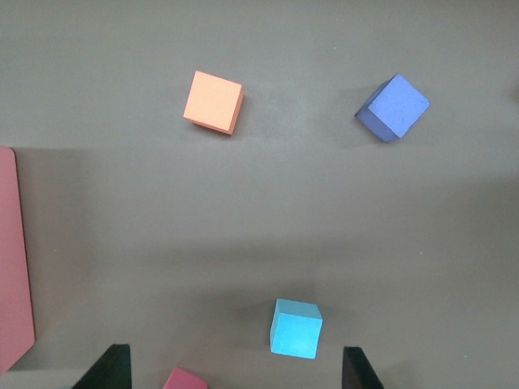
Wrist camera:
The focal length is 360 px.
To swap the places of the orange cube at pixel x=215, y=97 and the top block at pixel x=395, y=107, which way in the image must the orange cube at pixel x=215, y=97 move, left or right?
right
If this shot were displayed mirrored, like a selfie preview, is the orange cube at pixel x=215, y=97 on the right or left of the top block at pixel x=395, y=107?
right
